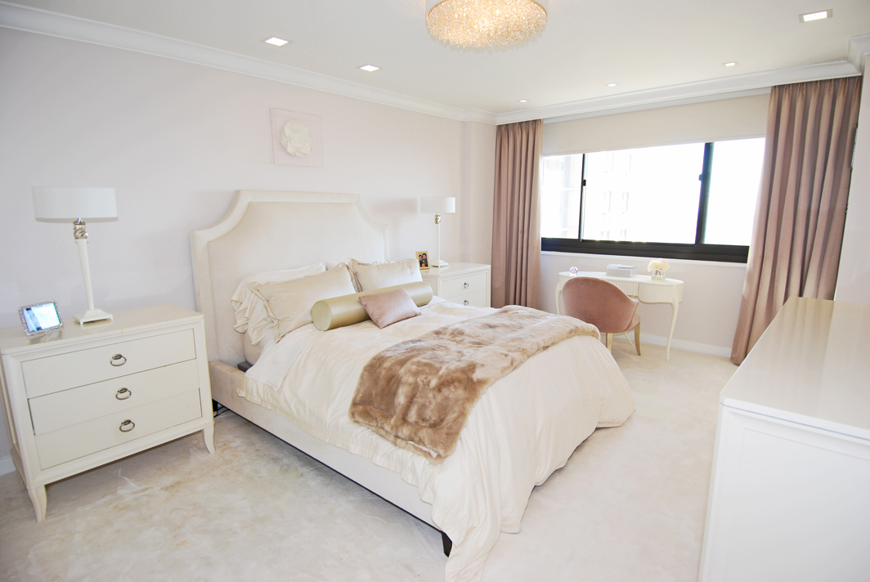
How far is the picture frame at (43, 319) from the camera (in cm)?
228.0
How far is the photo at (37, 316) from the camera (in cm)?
228.0
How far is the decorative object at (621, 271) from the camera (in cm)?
462.1
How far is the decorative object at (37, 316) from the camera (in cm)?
228.0
